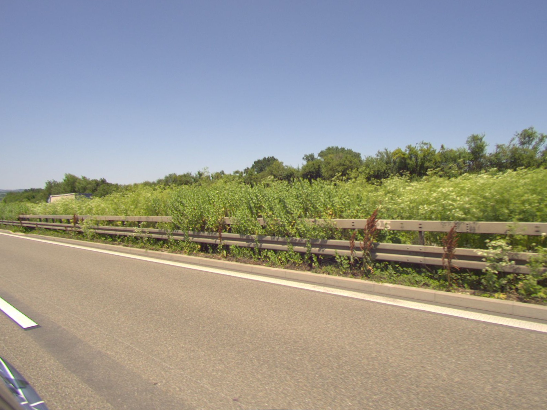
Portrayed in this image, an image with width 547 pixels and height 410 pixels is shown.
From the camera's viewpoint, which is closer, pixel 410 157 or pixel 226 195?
pixel 226 195

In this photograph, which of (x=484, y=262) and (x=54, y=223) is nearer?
(x=484, y=262)

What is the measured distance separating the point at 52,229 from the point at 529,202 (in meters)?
21.9

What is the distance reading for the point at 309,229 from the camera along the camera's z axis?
7.71 metres

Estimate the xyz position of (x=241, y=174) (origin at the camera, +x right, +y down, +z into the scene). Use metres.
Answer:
(-4.69, -4.43, 50.16)

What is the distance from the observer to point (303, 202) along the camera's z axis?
7.89 meters

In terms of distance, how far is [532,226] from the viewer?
4759 millimetres

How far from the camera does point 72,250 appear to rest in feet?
41.8

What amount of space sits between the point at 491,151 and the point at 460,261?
92.3 feet

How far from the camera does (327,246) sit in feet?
23.4

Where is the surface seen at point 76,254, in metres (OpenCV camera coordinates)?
(-6.65, 1.63, 11.64)

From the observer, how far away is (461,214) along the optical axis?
606 centimetres

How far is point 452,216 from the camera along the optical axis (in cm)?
698

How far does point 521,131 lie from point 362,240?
27673 millimetres

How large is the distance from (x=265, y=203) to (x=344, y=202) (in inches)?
86.3

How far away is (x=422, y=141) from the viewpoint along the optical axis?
3128cm

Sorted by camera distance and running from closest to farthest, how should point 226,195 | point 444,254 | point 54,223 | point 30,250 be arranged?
1. point 444,254
2. point 226,195
3. point 30,250
4. point 54,223

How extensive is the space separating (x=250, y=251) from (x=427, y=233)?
495 cm

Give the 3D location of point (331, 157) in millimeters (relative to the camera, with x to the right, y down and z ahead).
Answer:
(6842, -5456, 39977)

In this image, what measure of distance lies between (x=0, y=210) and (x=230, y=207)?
2863 cm

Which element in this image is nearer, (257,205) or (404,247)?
(404,247)

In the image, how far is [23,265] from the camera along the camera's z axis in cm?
973

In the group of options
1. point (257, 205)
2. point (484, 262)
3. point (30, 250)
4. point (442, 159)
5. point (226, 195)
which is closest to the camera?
point (484, 262)
